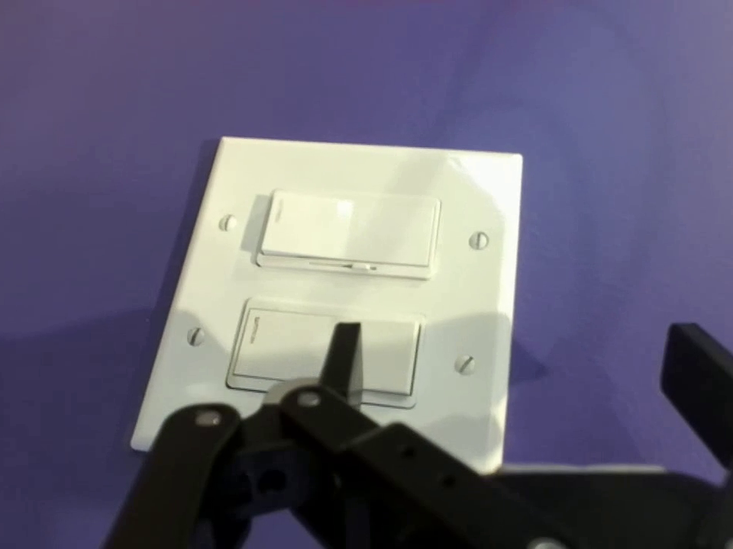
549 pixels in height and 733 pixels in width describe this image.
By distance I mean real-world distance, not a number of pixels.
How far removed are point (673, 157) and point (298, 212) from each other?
14.5 cm

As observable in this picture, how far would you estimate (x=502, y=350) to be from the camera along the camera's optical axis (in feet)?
0.60

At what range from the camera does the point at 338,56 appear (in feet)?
0.83

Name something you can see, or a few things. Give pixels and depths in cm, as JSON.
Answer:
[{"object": "slider", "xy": [364, 267], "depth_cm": 20.3}, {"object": "white wall plate", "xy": [347, 291], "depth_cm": 20.2}, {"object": "light switch", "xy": [293, 347], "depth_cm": 19.8}]

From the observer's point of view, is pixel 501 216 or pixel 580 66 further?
pixel 580 66

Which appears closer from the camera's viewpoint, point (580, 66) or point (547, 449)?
point (547, 449)

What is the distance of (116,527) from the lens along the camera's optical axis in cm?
8.5

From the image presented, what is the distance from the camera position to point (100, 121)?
259 millimetres

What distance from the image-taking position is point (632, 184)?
0.675ft

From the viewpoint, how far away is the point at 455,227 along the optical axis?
0.670 feet

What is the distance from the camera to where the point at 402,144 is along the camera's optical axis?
22.9cm

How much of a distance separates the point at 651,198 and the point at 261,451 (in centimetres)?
16.8

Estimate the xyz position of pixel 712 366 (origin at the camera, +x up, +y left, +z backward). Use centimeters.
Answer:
(-2.2, -8.3, -12.8)

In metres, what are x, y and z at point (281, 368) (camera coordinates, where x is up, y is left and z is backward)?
(-0.033, 0.029, -0.196)

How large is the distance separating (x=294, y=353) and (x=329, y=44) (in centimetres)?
14.6

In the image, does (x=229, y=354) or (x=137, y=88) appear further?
(x=137, y=88)

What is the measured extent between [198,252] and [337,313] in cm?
6.1

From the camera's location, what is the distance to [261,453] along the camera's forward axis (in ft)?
0.37
